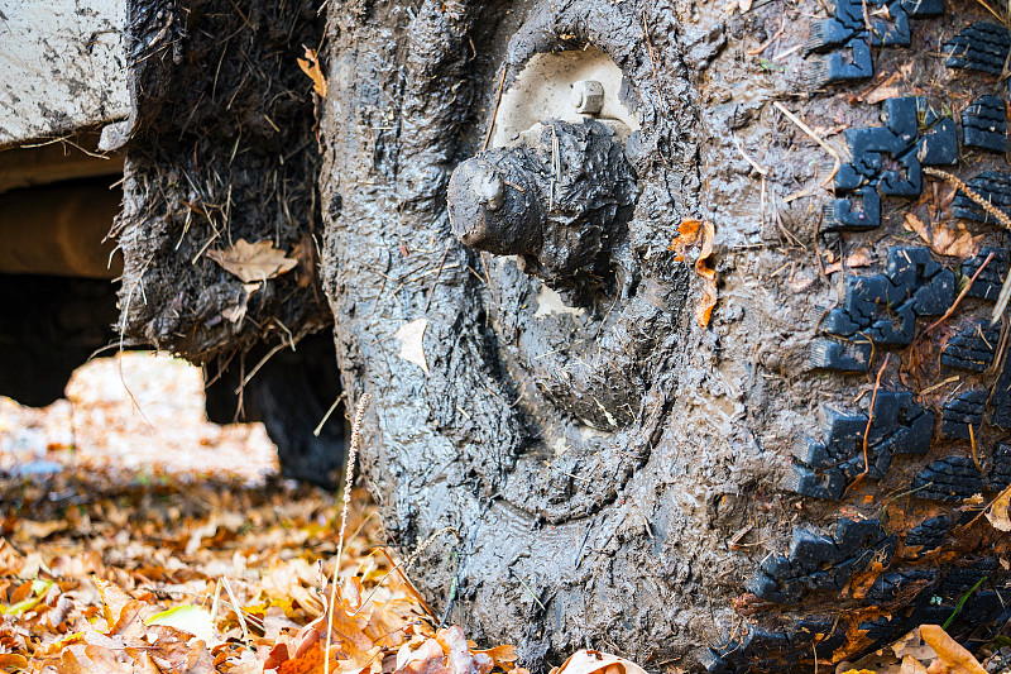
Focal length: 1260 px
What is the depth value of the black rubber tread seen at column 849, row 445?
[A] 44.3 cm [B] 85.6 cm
[B]
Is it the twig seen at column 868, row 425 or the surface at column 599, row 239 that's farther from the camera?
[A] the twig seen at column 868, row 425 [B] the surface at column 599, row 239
[B]
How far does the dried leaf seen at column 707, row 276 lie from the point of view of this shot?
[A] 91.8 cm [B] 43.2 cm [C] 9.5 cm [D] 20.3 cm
[A]
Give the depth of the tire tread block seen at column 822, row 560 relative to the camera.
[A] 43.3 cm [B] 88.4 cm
[B]
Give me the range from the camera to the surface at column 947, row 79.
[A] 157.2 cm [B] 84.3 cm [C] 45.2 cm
[B]
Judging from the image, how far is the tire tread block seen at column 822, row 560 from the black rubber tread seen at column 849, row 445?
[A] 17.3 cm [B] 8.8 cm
[B]
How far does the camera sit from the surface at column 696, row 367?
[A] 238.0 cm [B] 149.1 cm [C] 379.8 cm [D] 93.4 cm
[D]
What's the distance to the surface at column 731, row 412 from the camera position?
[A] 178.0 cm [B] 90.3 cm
[B]
